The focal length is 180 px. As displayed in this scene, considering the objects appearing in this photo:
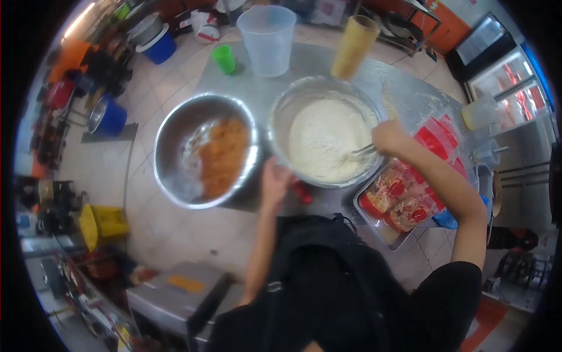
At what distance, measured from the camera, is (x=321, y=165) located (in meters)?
0.605

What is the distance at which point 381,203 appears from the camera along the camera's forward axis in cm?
55.8

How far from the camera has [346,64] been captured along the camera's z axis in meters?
0.554

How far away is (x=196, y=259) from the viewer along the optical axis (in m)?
1.410

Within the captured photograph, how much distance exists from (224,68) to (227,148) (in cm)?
35.6

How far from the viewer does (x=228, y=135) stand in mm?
596

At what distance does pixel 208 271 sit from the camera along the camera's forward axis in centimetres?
106.3

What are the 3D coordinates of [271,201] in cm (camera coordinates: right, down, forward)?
(-4.8, 4.6, 45.4)

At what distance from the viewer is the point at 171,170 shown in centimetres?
52.1

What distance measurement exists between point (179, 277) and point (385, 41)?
313.7 centimetres

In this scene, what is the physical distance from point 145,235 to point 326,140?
218.1cm

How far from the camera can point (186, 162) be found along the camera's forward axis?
592 mm

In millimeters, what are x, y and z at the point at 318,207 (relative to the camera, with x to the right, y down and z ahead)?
(102, 88, 636)

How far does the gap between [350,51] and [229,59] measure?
460mm

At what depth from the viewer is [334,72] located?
61.3cm

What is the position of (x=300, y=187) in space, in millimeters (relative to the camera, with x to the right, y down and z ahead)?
(33, 13, 585)

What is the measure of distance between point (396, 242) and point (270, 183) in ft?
1.944
